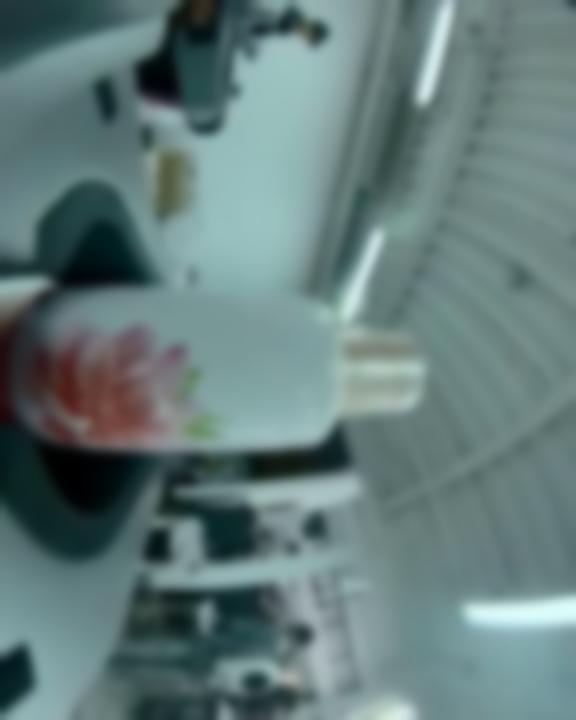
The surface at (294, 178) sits 253 centimetres from the camera.
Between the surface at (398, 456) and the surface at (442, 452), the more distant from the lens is the surface at (398, 456).
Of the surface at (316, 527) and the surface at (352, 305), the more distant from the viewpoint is the surface at (316, 527).
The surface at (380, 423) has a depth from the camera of 260 centimetres.
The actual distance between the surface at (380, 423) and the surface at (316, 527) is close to 599 centimetres.
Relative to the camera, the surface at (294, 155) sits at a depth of 233 centimetres.
